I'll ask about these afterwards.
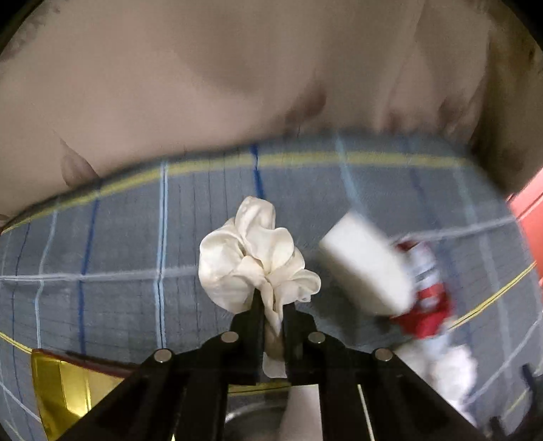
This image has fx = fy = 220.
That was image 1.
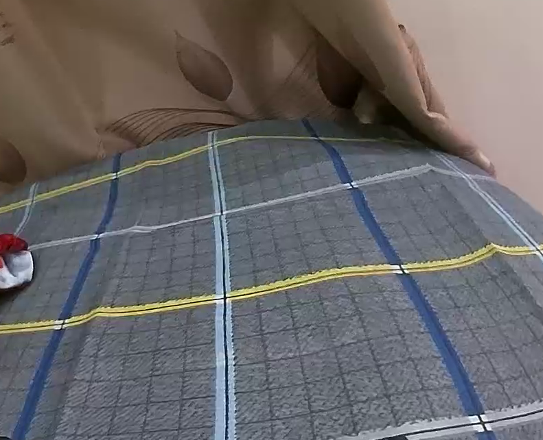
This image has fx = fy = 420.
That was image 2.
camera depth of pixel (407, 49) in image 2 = 32.0cm
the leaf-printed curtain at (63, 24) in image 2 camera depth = 38.4cm
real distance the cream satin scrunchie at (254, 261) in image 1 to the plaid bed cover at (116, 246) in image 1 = 16.5cm
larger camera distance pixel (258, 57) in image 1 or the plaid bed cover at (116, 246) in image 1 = the plaid bed cover at (116, 246) in image 1
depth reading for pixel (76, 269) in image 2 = 28.6cm
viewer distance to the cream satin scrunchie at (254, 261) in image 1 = 11.1cm
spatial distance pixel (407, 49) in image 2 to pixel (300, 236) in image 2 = 18.7cm
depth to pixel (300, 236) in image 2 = 28.0cm
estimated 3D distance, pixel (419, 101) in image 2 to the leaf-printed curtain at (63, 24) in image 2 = 35.7cm
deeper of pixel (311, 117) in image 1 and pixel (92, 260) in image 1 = pixel (311, 117) in image 1
